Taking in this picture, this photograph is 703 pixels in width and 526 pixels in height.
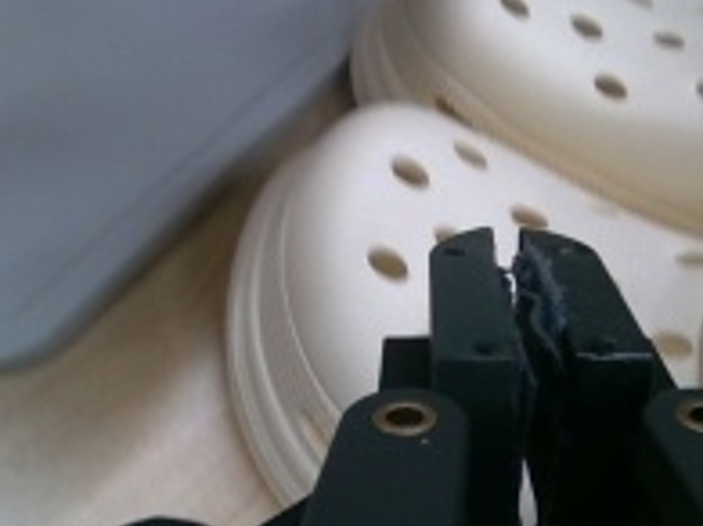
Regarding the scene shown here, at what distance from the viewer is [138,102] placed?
0.246m

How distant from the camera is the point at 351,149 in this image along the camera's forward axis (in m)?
0.187

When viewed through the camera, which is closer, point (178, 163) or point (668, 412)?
point (668, 412)

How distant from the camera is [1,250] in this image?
21.6 centimetres

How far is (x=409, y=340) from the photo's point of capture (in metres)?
0.095

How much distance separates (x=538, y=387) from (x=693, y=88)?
156 mm

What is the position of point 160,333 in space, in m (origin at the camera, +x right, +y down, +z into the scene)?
(-0.053, 0.020, 0.224)

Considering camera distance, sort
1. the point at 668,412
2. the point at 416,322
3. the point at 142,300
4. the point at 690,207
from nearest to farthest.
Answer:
the point at 668,412
the point at 416,322
the point at 690,207
the point at 142,300

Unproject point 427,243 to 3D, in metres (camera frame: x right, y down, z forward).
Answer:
(0.018, -0.004, 0.179)

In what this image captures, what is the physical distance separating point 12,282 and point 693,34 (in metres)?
0.199

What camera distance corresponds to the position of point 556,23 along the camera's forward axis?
0.218m

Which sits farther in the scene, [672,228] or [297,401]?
[672,228]

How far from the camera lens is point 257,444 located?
206mm

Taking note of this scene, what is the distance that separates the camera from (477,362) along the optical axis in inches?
2.98

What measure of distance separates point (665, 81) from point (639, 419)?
0.164m

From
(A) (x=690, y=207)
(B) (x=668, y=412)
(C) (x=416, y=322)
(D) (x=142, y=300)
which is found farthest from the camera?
(D) (x=142, y=300)

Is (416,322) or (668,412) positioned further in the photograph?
(416,322)

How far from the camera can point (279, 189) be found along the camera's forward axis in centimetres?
20.2

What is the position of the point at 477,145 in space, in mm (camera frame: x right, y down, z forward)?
(32, -30, 198)

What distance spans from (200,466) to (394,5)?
0.476 feet

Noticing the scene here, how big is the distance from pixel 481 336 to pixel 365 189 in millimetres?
104

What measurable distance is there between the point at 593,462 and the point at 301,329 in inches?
4.16

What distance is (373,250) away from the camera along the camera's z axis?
176 mm
